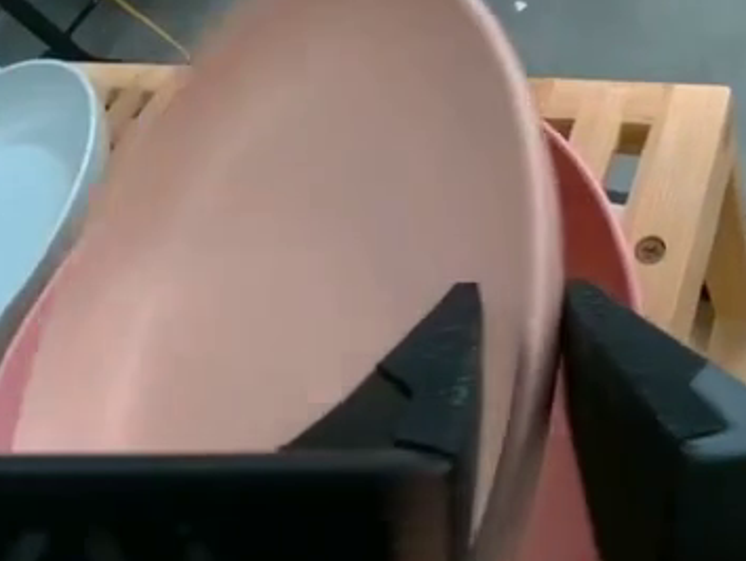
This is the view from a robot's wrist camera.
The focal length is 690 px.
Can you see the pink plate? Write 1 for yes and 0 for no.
1
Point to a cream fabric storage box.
no cream fabric storage box visible
